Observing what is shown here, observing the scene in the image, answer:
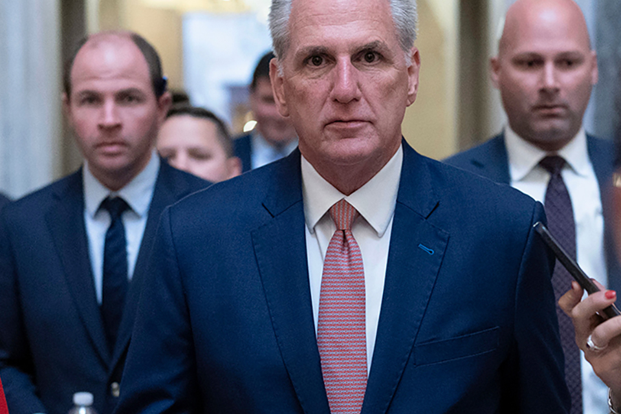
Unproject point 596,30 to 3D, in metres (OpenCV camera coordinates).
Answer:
(1.68, -1.04, 6.08)

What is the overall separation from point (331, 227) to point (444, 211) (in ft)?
0.77

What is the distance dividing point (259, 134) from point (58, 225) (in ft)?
7.95

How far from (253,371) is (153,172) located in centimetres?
155

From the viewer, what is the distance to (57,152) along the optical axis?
6.64 metres

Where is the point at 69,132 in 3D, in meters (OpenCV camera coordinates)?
(-1.66, -0.51, 7.20)

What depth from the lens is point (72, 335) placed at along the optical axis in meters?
3.04

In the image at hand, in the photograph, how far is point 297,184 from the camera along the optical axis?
7.15 feet

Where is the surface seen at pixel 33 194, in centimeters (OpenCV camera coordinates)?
(-87, -4, 328)

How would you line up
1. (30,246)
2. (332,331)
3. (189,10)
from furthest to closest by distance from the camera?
(189,10) > (30,246) > (332,331)

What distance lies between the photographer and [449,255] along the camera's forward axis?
6.75ft

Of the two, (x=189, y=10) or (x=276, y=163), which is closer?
(x=276, y=163)

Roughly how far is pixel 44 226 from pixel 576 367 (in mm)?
1638

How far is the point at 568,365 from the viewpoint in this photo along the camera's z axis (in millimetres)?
2964

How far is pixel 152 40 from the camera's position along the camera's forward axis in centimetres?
1215

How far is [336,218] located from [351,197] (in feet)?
0.18

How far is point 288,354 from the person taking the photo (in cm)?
199

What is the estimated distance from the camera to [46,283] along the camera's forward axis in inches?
121

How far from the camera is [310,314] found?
203 centimetres

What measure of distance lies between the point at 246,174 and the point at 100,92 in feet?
4.51

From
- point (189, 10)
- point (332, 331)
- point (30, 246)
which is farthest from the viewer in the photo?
point (189, 10)

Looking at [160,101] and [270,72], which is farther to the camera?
[160,101]

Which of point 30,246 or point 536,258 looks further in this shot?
point 30,246
